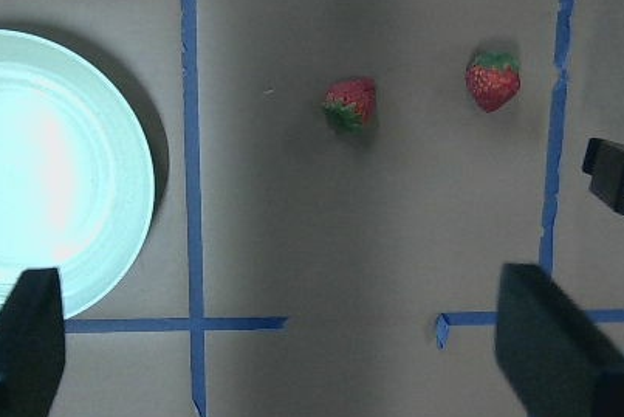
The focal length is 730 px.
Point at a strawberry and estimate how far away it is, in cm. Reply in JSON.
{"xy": [494, 72], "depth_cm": 43.7}
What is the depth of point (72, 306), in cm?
47.9
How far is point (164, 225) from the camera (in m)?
0.49
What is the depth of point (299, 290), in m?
0.50
